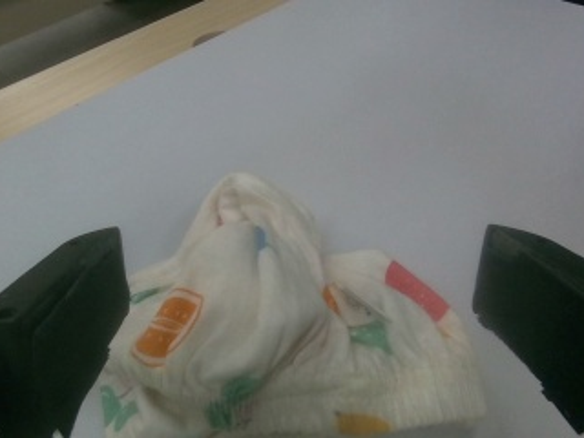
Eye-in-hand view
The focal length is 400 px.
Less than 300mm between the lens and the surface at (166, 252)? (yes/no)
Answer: yes
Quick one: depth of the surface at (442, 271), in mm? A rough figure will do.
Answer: 202
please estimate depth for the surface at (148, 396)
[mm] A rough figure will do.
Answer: 133
